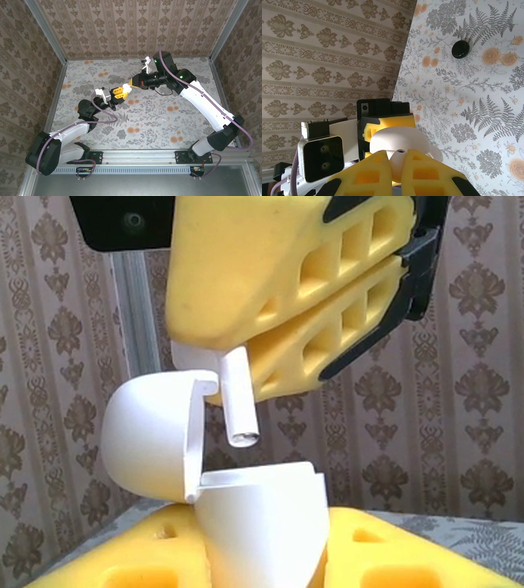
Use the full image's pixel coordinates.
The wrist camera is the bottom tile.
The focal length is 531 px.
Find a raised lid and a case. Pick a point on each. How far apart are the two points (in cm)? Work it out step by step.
Raised lid: at (144, 438), depth ≈ 7.7 cm
Case: at (261, 560), depth ≈ 7.1 cm
Offset in the image plane ≈ 2.3 cm
Depth offset = 7.7 - 7.1 = 0.6 cm
Distance = √(offset in the image plane² + depth offset²) = √(2.3² + 0.6²) = 2.4 cm
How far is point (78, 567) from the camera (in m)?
0.067
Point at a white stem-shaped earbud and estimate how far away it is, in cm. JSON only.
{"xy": [237, 404], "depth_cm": 10.1}
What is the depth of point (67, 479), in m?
0.771
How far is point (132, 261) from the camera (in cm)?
88.1
